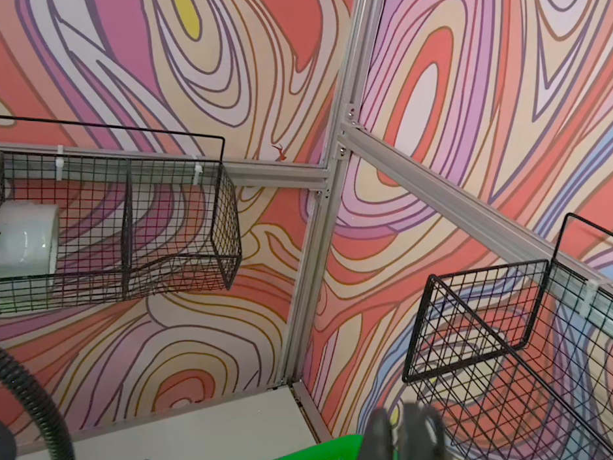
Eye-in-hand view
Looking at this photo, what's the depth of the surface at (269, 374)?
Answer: Depth: 0.913 m.
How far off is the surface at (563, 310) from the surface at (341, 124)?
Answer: Close to 0.436 m.
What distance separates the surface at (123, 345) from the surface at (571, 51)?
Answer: About 0.734 m apart.
